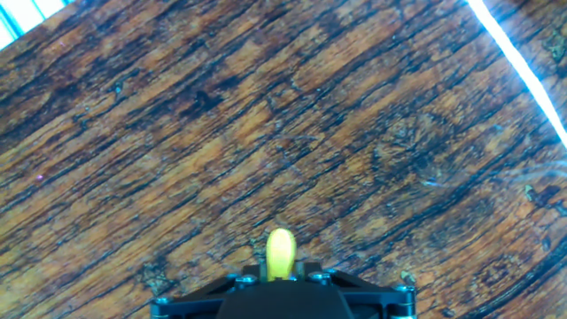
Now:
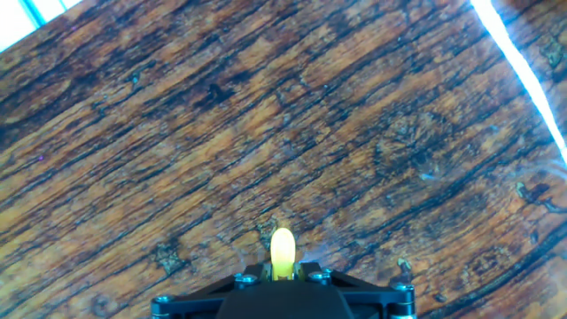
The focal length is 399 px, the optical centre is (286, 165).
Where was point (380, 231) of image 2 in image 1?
[381, 242]
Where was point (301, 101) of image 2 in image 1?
[293, 106]
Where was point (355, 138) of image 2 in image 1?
[351, 143]
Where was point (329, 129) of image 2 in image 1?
[323, 135]
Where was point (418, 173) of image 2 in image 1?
[420, 178]
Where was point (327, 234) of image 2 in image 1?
[325, 247]
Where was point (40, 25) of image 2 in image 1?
[18, 36]
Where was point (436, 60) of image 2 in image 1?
[433, 58]
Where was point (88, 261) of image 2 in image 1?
[70, 284]
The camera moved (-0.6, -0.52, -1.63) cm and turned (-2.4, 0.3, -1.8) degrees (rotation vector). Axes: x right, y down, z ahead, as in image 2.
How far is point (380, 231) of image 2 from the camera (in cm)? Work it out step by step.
Match in image 1: (381, 242)
Lens distortion: small
Corrected for the turn = (381, 242) rotated by (2.4, -0.3, 1.8) degrees = (376, 228)
Disparity in x = 376 - 380 = -4 px, too small to triangulate
Depth: about 29.6 cm
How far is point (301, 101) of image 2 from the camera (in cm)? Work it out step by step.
Match in image 1: (293, 106)
Lens distortion: small
Corrected for the turn = (293, 106) rotated by (2.4, -0.3, 1.8) degrees = (293, 89)
Disparity in y = 89 - 101 = -12 px
Pixels from centre = 89 - 165 = -76 px
Depth = (focal length * move down - pixels from centre * move ahead) / disparity = (399 * (-0.52) - (-76) * (-1.63)) / (-12) = (-207.48 - 123.88) / (-12) = -331.36 / (-12) = 27.6 cm
